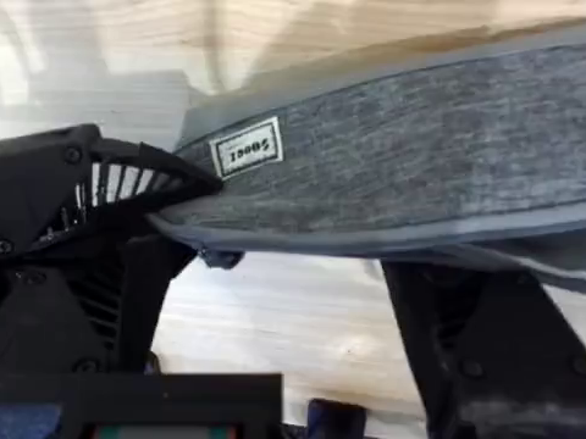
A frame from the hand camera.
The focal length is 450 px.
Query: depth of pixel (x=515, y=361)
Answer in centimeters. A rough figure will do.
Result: 11
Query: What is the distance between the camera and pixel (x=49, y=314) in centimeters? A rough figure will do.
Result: 12
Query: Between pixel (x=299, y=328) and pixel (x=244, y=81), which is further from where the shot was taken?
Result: pixel (x=299, y=328)
